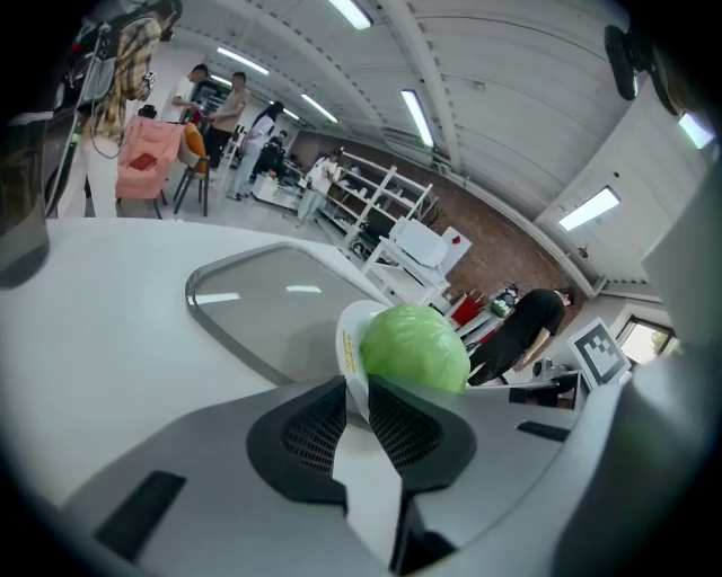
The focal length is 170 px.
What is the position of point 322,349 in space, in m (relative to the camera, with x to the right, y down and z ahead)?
(-0.042, 0.064, 0.174)

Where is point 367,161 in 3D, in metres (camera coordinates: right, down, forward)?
(0.144, -3.105, 3.534)

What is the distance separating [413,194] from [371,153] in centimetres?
188.7

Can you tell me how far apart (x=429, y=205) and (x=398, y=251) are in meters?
2.823

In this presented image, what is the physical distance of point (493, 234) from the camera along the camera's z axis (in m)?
2.769

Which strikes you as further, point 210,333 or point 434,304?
point 434,304

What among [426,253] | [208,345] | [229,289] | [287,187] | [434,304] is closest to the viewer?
[208,345]

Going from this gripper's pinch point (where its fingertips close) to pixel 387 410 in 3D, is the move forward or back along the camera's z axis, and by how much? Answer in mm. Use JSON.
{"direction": "back", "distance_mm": 26}

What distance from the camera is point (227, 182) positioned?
8.229 feet

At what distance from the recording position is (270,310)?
0.565 feet

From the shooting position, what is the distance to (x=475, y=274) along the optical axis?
3.013 m

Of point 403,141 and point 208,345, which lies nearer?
point 208,345

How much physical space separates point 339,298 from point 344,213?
4409 mm

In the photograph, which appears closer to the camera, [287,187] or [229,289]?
[229,289]

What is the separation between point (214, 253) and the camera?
0.186m

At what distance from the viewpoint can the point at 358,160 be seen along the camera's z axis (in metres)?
3.843

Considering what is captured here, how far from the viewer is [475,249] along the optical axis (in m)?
2.976

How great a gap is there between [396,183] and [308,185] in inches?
85.22

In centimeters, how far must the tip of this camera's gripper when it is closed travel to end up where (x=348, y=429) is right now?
7.3

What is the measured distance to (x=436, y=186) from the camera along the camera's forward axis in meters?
3.242

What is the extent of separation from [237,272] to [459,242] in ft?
10.629

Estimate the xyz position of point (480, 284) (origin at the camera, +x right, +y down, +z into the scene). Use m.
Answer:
(2.354, -0.112, 2.981)

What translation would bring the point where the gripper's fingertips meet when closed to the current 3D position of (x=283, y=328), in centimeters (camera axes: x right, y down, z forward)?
(-8.9, -1.3, 5.6)

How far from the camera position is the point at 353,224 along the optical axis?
3977 millimetres

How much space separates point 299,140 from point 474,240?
24.212ft

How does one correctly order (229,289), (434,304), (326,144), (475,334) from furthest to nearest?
(326,144), (434,304), (475,334), (229,289)

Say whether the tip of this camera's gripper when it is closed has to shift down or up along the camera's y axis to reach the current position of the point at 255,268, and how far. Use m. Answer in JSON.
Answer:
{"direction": "up", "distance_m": 0.082}
